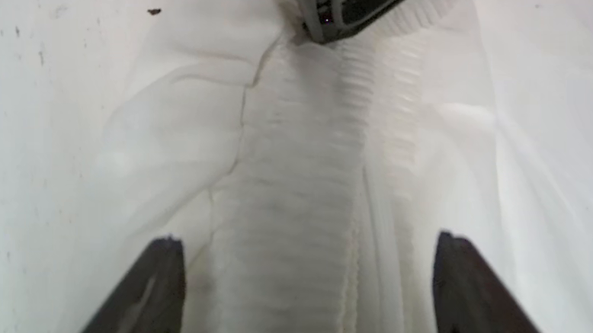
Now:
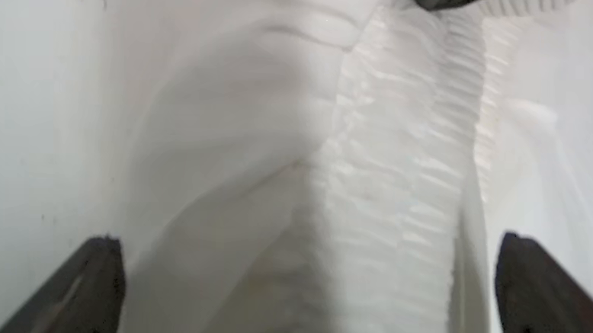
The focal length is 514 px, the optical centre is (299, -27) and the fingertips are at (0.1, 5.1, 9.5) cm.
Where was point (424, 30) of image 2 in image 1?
[319, 59]
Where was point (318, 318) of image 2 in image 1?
[235, 319]
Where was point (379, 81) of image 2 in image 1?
[282, 108]
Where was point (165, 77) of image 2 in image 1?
[100, 120]
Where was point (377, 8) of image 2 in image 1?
[274, 48]
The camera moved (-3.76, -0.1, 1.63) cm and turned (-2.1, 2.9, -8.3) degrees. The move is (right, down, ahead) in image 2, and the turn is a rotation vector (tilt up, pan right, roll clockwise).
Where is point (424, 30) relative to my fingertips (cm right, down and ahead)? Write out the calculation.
In image 1: (319, 59)
Lens distortion: small
Corrected for the turn = (319, 59) rotated by (2.1, -2.9, 8.3) degrees = (282, 40)
Shift in x = 282 - 424 = -142 px
Pixels from centre = 282 - 299 = -17 px
Depth = (focal length × move right - pixels from centre × move ahead) / shift = (514 × (-3.76) - (-17) × 1.63) / (-142) = (-1932.64 - (-27.71)) / (-142) = -1904.93 / (-142) = 13.4 cm
Right of the camera = (x - centre x) × depth / focal length = (424 - 299) × 13.4 / 514 = 3.3 cm
Down from the camera = (y - centre y) × depth / focal length = (30 - (-27)) × 13.4 / 514 = 1.5 cm
From the fingertips = (right, down, depth) - fingertips = (3.3, 1.5, 13.4) - (0.1, 5.1, 9.5) = (3.2, -3.6, 3.9) cm
Between the fingers? no
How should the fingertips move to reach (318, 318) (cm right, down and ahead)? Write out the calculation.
In image 1: (235, 319)
Lens distortion: small
Corrected for the turn = (235, 319) rotated by (2.1, -2.9, 8.3) degrees = (163, 281)
Shift in x = 163 - 318 = -155 px
Pixels from centre = 163 - 299 = -136 px
Depth = (focal length × move right - pixels from centre × move ahead) / shift = (514 × (-3.76) - (-136) × 1.63) / (-155) = (-1932.64 - (-221.68)) / (-155) = -1710.96 / (-155) = 11.0 cm
Right of the camera ≈ 0.4 cm
Down from the camera ≈ 6.9 cm
From the fingertips = (right, down, depth) - fingertips = (0.4, 6.9, 11.0) - (0.1, 5.1, 9.5) = (0.3, 1.8, 1.5) cm
Between the fingers? no
